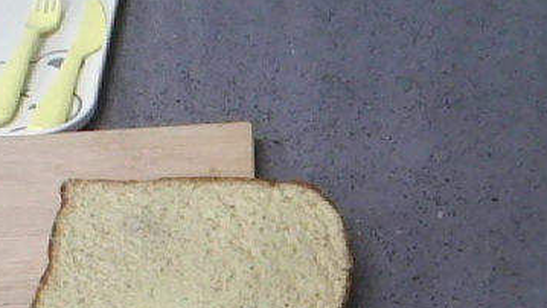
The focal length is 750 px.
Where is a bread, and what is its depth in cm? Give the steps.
Position in the image: (159, 263)
Opposite edges: (38, 286), (349, 279)
Apparent span = sqrt((349 - 38)**2 + (286 - 279)**2) = 311 px
Actual span ~ 13.9 cm
Distance from the camera = focal length * actual span / apparent span = 750 * 13.9 / 311 = 33.5 cm
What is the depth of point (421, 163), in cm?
42.7
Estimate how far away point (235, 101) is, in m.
0.484
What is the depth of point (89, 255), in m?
0.350
